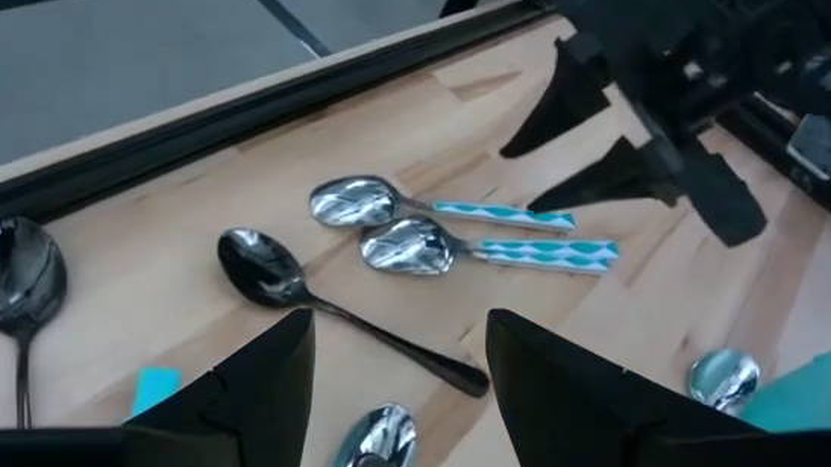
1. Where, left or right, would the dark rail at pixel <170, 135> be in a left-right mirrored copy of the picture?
right
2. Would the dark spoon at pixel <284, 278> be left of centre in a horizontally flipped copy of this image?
no
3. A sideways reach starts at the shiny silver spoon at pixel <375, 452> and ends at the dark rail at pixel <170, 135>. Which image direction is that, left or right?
left
